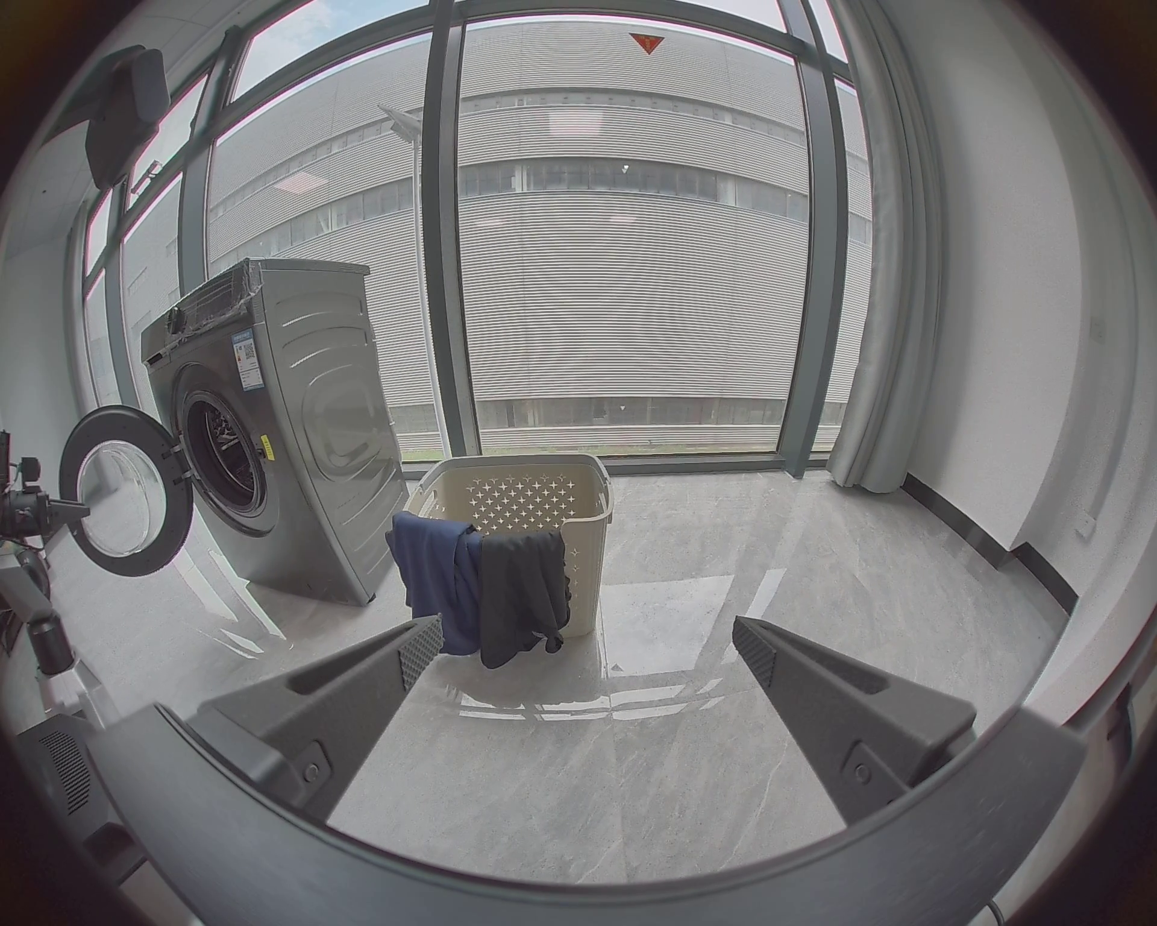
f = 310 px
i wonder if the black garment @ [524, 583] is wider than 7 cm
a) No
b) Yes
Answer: b) Yes
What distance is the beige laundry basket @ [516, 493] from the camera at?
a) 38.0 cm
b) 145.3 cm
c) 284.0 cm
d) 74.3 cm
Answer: d) 74.3 cm
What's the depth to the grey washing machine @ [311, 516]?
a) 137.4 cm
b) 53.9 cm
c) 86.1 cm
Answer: b) 53.9 cm
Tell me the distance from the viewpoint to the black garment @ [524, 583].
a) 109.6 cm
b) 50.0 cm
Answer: b) 50.0 cm
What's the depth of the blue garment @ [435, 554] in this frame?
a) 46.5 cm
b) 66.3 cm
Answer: a) 46.5 cm
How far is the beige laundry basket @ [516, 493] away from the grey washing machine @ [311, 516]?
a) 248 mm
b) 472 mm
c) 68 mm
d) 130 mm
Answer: b) 472 mm
